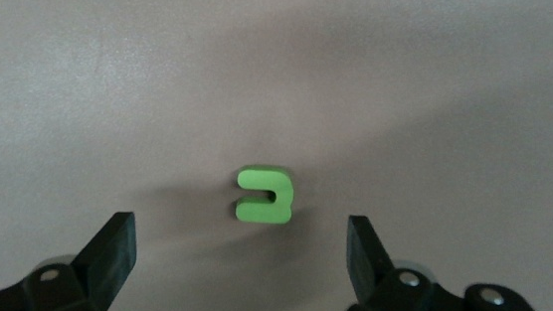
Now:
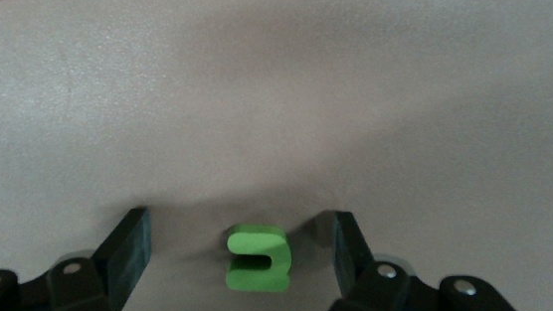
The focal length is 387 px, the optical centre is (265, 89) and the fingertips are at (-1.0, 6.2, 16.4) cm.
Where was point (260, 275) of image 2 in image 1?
[265, 208]
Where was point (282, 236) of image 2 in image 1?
[286, 176]
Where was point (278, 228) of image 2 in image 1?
[283, 169]
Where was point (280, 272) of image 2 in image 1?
[284, 205]
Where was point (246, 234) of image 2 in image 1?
[254, 172]
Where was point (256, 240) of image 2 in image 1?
[263, 178]
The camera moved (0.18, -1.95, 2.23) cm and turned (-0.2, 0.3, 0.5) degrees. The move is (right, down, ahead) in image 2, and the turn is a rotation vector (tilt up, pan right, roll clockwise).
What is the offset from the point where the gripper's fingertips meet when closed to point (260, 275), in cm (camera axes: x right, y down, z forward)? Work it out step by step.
Match in image 1: (265, 208)
Lens distortion: small
With the camera's turn undone = (265, 208) rotated by (0.2, -0.3, -0.5) degrees = (264, 207)
Parallax in y = 207 - 275 = -68 px
Pixels from centre = 207 - 89 = 118 px
Depth = (focal length * move down - pixels from centre * move ahead) / parallax = (387 * (-1.95) - 118 * 2.23) / (-68) = (-754.65 - 263.14) / (-68) = -1017.79 / (-68) = 15.0 cm
Right of the camera = (x - centre x) * depth / focal length = (260 - 265) * 15.0 / 387 = -0.2 cm
Down from the camera = (y - centre y) * depth / focal length = (275 - 89) * 15.0 / 387 = 7.2 cm
From the fingertips = (right, down, depth) - fingertips = (-0.2, 7.2, 15.0) - (-1.0, 6.2, 16.4) = (0.8, 1.0, -1.4) cm
Between the fingers? yes
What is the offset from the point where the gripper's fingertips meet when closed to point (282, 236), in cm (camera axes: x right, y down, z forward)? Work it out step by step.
Match in image 1: (286, 176)
Lens distortion: small
With the camera's turn undone = (286, 176) rotated by (0.2, -0.3, -0.5) degrees = (285, 174)
Parallax in y = 174 - 236 = -62 px
Pixels from centre = 174 - 89 = 85 px
Depth = (focal length * move down - pixels from centre * move ahead) / parallax = (387 * (-1.95) - 85 * 2.23) / (-62) = (-754.65 - 189.55) / (-62) = -944.2 / (-62) = 15.2 cm
Right of the camera = (x - centre x) * depth / focal length = (282 - 265) * 15.2 / 387 = 0.7 cm
Down from the camera = (y - centre y) * depth / focal length = (236 - 89) * 15.2 / 387 = 5.8 cm
From the fingertips = (right, down, depth) - fingertips = (0.7, 5.8, 15.2) - (-1.0, 6.2, 16.4) = (1.7, -0.4, -1.2) cm
Between the fingers? yes
